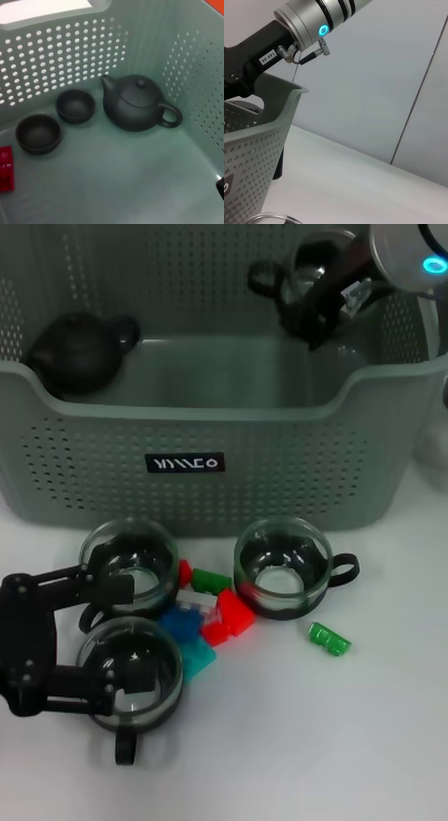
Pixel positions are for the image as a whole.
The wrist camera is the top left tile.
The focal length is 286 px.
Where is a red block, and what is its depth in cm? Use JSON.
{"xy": [4, 167], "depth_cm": 30.7}
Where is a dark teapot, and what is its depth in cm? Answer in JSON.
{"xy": [133, 104], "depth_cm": 35.0}
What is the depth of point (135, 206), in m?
0.321
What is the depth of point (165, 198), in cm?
33.4
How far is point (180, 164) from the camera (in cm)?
36.6
